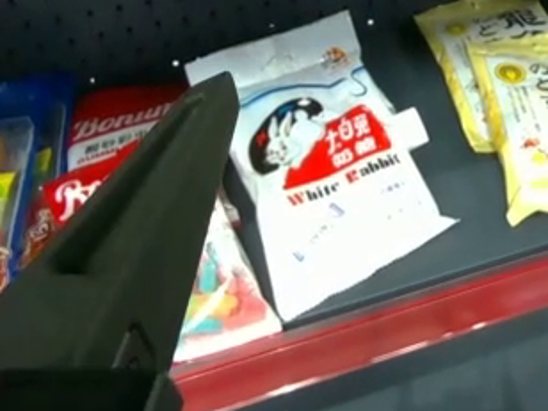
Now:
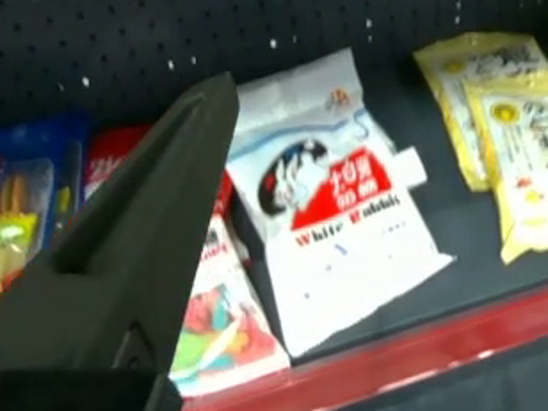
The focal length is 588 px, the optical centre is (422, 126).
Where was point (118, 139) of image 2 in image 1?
[104, 101]
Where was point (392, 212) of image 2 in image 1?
[391, 172]
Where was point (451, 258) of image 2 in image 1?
[453, 221]
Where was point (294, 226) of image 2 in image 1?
[287, 185]
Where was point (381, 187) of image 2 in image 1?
[380, 146]
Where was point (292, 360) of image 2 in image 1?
[284, 324]
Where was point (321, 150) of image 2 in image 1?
[316, 107]
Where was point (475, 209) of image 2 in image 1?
[479, 170]
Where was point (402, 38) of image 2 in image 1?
[403, 0]
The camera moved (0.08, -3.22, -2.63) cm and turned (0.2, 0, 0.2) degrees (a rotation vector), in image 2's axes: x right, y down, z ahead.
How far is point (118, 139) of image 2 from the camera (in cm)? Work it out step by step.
In image 1: (104, 101)
Lens distortion: small
Without the rotation = (104, 101) rotated by (-0.2, 0, -0.2) degrees = (104, 104)
Parallax in y = 104 - 139 = -35 px
Pixels from centre = 104 - 126 = -22 px
Depth = (focal length × move down - pixels from centre × move ahead) / parallax = (588 × (-3.22) - (-22) × (-2.63)) / (-35) = (-1893.36 - 57.86) / (-35) = -1951.22 / (-35) = 55.7 cm
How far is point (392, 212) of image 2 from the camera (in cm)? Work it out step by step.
In image 1: (391, 172)
Lens distortion: small
Without the rotation = (391, 172) rotated by (-0.2, 0, -0.2) degrees = (391, 174)
Parallax in y = 174 - 212 = -38 px
Pixels from centre = 174 - 126 = 48 px
Depth = (focal length × move down - pixels from centre × move ahead) / parallax = (588 × (-3.22) - 48 × (-2.63)) / (-38) = (-1893.36 - (-126.24)) / (-38) = -1767.12 / (-38) = 46.5 cm
